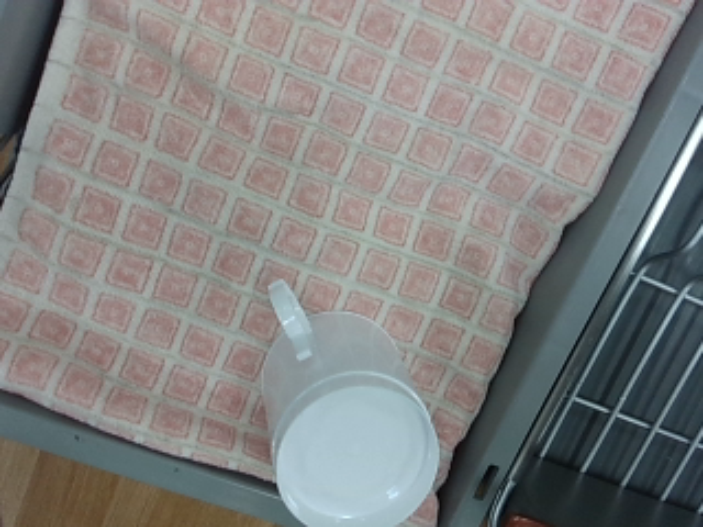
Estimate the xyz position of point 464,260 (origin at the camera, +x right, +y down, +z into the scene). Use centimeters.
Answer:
(5.0, -0.1, 33.1)

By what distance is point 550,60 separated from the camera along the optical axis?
310mm

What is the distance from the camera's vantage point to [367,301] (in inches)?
13.08

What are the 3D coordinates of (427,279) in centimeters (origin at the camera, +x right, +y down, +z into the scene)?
(3.2, 0.9, 33.3)

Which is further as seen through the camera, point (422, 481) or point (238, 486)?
point (238, 486)

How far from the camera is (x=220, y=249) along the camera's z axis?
0.319m

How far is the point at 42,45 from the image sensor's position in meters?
0.311

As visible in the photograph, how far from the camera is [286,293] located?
29.1cm

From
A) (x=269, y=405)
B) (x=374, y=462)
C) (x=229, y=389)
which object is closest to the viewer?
(x=374, y=462)

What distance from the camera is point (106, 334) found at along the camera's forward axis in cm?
32.7

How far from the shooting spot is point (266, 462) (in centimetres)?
32.5

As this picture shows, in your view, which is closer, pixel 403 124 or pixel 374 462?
pixel 374 462

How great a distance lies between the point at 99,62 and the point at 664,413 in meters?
0.380

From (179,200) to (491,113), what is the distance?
0.151 metres

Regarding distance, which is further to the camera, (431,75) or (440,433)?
(440,433)

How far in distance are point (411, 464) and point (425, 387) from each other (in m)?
0.077

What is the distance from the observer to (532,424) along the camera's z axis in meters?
0.335

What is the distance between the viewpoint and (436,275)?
33.4 centimetres

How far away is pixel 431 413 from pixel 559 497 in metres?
0.083

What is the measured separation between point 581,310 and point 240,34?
0.201 meters

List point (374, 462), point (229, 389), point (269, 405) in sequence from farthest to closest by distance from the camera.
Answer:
point (229, 389) → point (269, 405) → point (374, 462)

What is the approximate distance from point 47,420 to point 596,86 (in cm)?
29.3

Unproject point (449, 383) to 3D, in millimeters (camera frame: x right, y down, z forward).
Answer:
(44, 62, 345)
